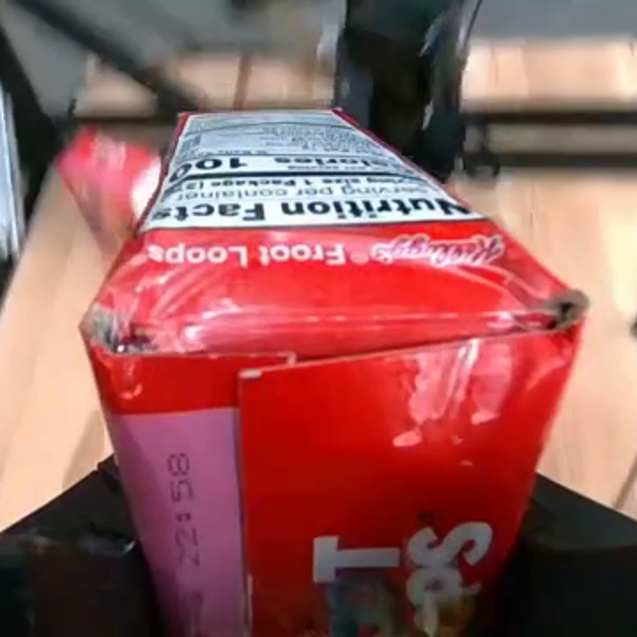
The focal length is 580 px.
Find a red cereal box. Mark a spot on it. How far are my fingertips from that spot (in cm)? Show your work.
Where the fingertips would meet: pixel (299, 416), depth ≈ 10.9 cm
Red cereal box: pixel (331, 330), depth ≈ 5.3 cm
Ahead = object depth − fingertip depth = 5.3 − 10.9 = -5.6 cm
Right of the fingertips ≈ -0.2 cm
Down from the fingertips ≈ -1.7 cm
Total distance = √(ahead² + right² + down²) = √((-5.6)² + (-0.2)² + (-1.7)²) = 5.9 cm
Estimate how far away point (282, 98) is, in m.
0.621
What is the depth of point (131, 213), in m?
0.450
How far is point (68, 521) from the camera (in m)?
0.060
